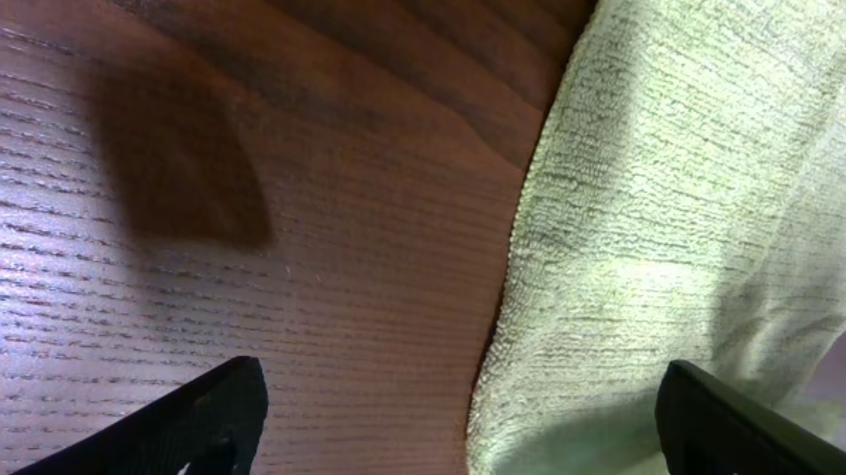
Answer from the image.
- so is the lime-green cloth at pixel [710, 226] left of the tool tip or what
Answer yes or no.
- no
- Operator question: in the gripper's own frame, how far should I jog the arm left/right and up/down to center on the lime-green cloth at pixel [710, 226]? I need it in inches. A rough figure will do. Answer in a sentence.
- Move 5 inches right and 1 inch down.
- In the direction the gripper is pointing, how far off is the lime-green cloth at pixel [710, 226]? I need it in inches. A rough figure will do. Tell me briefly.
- The lime-green cloth at pixel [710, 226]: 5 inches.
